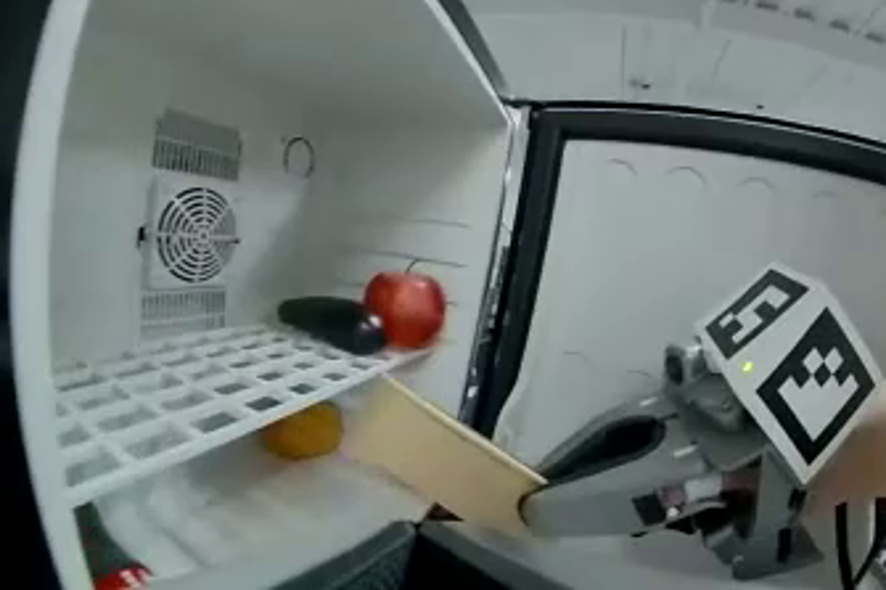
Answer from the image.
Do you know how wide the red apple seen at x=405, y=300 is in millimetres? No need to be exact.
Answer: The physical width of the red apple seen at x=405, y=300 comes out to 68 millimetres.
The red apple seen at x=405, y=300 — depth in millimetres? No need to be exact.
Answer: The distance between the lens and the red apple seen at x=405, y=300 is 351 millimetres.
